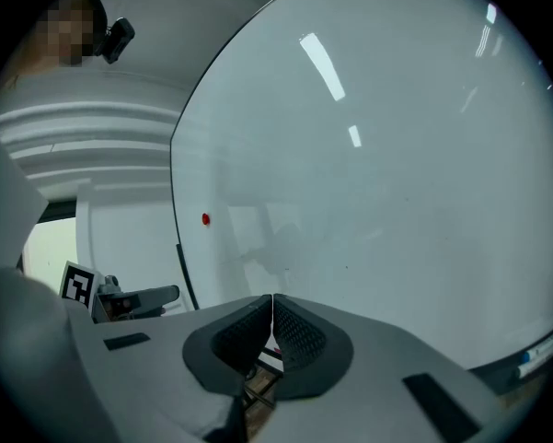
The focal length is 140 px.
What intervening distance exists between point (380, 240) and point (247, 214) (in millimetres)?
192

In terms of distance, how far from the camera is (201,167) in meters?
0.335

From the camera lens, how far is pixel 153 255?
2.763ft

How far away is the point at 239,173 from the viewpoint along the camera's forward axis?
23.6 centimetres

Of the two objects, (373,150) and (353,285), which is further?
(353,285)

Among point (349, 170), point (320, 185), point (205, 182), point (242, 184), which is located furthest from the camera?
point (205, 182)

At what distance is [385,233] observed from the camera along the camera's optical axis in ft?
0.373

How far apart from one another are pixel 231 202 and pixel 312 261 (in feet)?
0.597

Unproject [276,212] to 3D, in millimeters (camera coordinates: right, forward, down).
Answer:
(0, 193, -13)

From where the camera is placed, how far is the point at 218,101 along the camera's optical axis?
0.272 m

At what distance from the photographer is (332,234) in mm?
147

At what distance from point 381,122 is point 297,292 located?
0.225 m

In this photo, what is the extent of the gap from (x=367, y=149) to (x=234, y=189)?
0.216 meters

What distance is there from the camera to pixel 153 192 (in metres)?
0.941

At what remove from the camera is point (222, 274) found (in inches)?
12.36

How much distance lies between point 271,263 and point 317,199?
11.8cm

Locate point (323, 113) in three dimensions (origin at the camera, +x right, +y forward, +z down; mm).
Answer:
(56, 136, -127)

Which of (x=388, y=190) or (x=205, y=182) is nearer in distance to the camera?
(x=388, y=190)

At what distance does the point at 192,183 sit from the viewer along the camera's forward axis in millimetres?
386

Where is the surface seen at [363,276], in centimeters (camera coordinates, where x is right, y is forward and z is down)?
(9.3, 12.8, 5.8)

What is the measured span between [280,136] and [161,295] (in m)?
0.298

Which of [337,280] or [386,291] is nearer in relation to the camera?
[386,291]

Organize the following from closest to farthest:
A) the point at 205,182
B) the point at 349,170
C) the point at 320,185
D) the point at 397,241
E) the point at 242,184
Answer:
the point at 397,241, the point at 349,170, the point at 320,185, the point at 242,184, the point at 205,182
